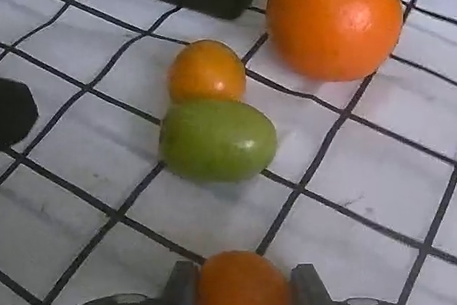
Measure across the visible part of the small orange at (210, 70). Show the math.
Physical span ~ 2.8 cm
Edges: (167, 71), (245, 70)
Apparent span = sqrt((245 - 167)**2 + (71 - 70)**2) = 78 px
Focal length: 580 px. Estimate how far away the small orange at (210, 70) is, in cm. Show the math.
Depth = focal length * physical span / apparent span = 580 * 2.8 / 78 = 20.8 cm
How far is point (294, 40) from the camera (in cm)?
20.3
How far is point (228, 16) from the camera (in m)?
0.25
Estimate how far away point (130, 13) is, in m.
0.25
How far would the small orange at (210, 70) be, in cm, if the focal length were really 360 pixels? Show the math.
Depth = focal length * physical span / apparent span = 360 * 2.8 / 78 = 12.9 cm
